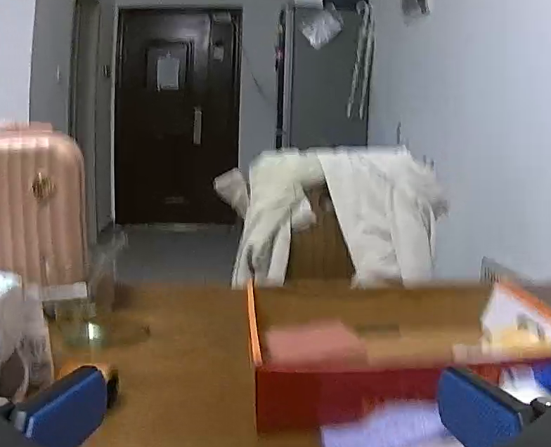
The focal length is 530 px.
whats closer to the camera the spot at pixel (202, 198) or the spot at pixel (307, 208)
The spot at pixel (307, 208)
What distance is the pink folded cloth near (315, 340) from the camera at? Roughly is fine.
0.5 metres
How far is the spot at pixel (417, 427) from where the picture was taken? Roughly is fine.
0.4 metres
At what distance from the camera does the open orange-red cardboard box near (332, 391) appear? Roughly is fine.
0.4 metres
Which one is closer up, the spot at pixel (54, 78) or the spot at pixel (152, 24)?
The spot at pixel (54, 78)
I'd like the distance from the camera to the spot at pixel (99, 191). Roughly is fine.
4.5 metres
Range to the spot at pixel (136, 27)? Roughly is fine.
4.6 metres
